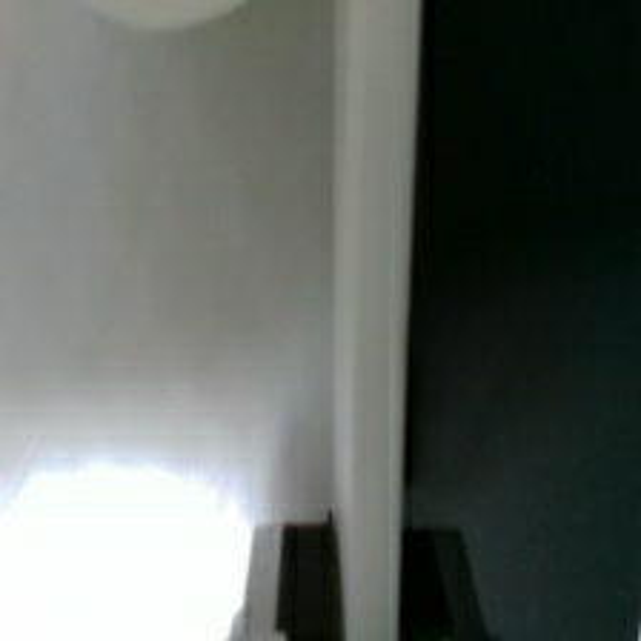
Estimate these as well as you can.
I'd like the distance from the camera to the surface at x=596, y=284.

Somewhere near 3.7 inches.

